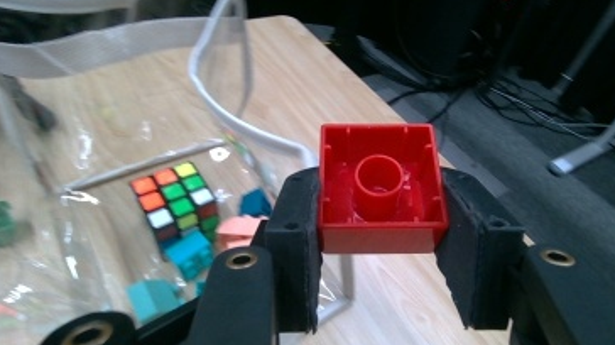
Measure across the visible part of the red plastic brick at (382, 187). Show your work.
Physical size ≈ 3.5 cm
Opposite edges: (382, 125), (382, 252)
Apparent size = 252 - 125 = 127 px
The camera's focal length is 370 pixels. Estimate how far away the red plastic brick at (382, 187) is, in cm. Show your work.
Depth = focal length * physical size / apparent size = 370 * 3.5 / 127 = 10.2 cm
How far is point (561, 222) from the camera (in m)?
1.39
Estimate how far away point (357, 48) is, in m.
1.79
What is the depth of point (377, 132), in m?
0.10
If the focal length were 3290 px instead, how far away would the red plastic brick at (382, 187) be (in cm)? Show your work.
Depth = focal length * physical size / apparent size = 3290 * 3.5 / 127 = 90.7 cm
